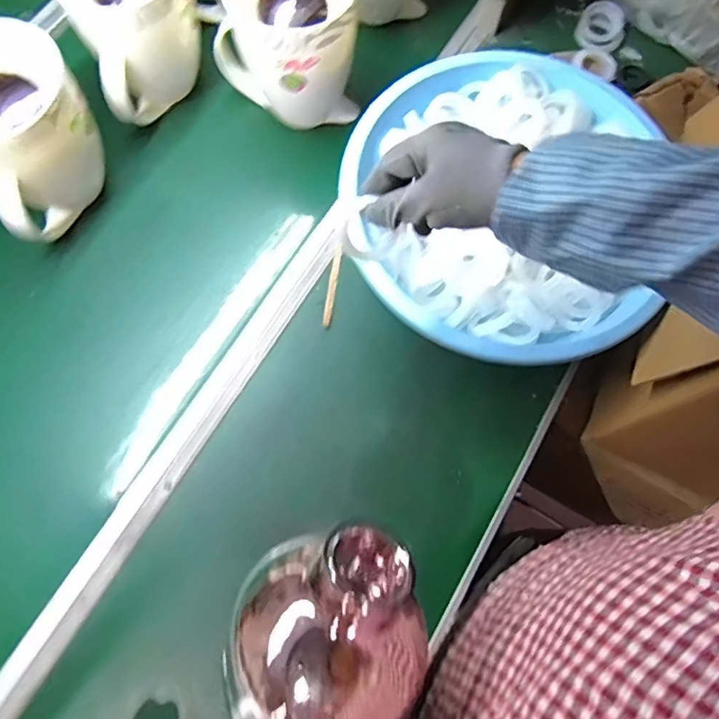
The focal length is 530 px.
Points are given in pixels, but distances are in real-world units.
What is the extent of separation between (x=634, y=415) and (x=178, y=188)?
715 millimetres

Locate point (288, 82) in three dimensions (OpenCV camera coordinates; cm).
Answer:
(-8.5, -33.3, 62.6)

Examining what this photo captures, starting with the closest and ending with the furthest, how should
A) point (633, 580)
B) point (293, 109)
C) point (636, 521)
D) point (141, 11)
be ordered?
point (633, 580), point (141, 11), point (293, 109), point (636, 521)

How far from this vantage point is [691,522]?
342 millimetres

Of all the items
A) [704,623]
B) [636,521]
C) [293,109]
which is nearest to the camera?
[704,623]

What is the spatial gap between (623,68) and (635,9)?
10.9cm

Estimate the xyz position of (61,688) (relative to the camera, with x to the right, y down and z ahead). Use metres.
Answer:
(-0.300, 0.329, 0.542)

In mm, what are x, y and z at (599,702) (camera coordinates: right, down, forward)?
(111, 158, 256)

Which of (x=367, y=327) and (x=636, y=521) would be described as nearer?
(x=367, y=327)

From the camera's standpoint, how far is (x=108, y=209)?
0.774 m

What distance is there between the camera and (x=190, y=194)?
839mm

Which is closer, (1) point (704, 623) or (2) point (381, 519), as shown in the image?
(1) point (704, 623)

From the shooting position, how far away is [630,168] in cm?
32.2

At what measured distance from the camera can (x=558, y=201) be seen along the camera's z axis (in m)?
0.332

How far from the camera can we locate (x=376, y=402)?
0.653 metres

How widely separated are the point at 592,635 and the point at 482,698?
0.098m

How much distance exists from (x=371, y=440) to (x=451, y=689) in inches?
11.70

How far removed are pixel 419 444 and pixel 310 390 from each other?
0.479 ft

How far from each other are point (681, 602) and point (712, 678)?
0.040m

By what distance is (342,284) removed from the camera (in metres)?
0.670

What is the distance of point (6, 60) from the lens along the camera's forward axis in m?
0.541

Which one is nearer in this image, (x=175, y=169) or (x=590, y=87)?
(x=590, y=87)

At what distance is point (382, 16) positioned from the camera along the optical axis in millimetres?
827
